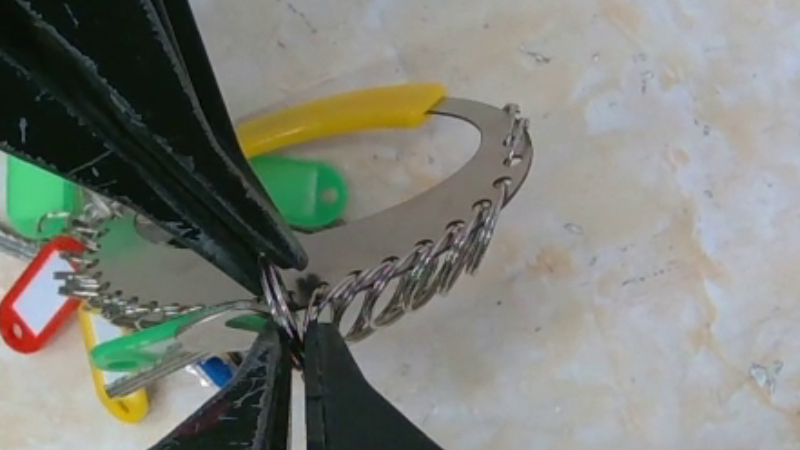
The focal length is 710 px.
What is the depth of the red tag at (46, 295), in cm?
24.8
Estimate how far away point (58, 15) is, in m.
0.10
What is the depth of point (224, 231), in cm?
13.9
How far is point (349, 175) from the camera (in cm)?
24.6
